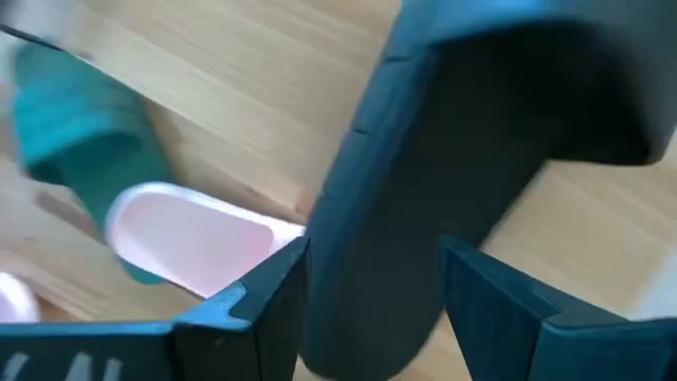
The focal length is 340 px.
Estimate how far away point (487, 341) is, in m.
0.08
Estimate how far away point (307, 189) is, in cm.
34.0
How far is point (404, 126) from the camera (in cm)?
12.8
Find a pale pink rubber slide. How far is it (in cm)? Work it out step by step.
Position in the image: (196, 239)
Edge pixels: (184, 287), (214, 197)
Apparent size = √((214 − 184)² + (287 − 197)²) = 95 px
Real size ≈ 8.3 cm
Depth = focal length × real size / apparent size = 340 × 8.3 / 95 = 29.7 cm
